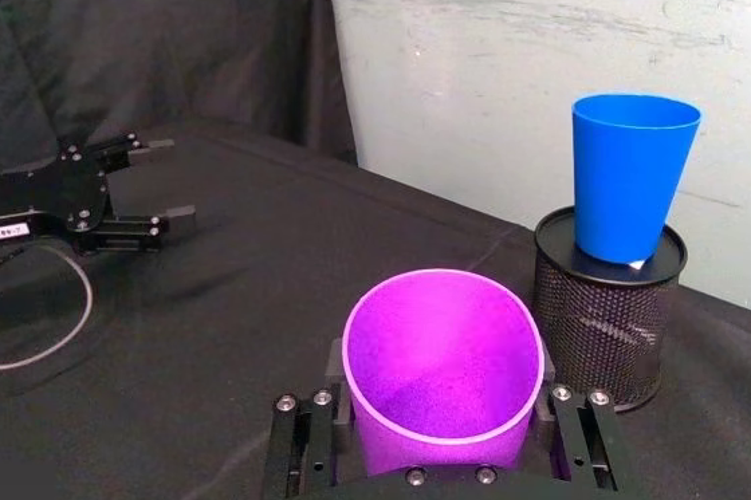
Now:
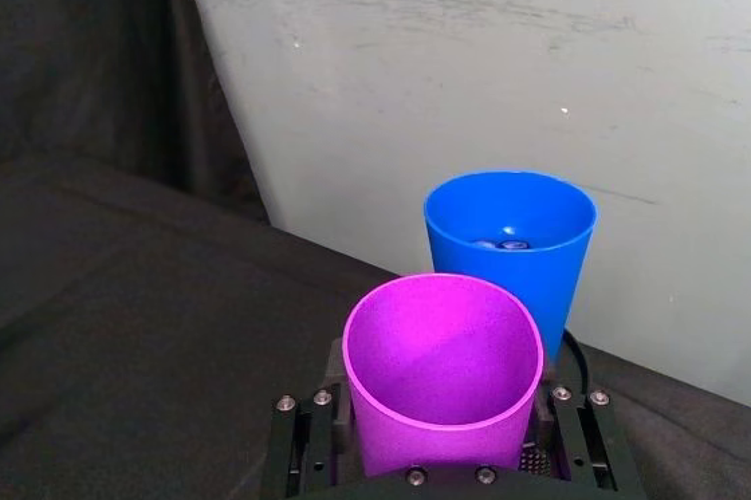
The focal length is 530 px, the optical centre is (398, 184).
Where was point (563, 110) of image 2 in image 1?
hidden
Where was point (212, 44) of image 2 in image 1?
[339, 51]
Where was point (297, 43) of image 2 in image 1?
[417, 51]
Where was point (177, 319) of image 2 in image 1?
[328, 232]
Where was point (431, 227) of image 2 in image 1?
[578, 116]
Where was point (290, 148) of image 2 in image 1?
[394, 146]
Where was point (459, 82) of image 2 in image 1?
[563, 89]
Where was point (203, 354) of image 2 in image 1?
[351, 255]
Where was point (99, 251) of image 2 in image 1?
[258, 184]
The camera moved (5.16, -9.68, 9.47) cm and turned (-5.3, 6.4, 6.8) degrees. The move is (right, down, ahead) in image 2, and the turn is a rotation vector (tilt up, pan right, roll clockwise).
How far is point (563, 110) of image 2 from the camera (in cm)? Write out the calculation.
Match in image 1: hidden, so can't triangulate
Depth ≈ 57.7 cm
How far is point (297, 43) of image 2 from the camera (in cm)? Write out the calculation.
Match in image 1: (417, 51)
Lens distortion: small
With the camera's turn undone = (417, 51) rotated by (5.3, -6.4, -6.8) degrees = (338, -1)
Disparity in y = -1 - 43 = -44 px
Pixels from centre = -1 - 184 = -185 px
Depth = (focal length × move down - pixels from centre × move ahead) / disparity = (530 × (-9.68) - (-185) × 9.47) / (-44) = (-5130.4 - (-1751.95)) / (-44) = -3378.45 / (-44) = 76.8 cm
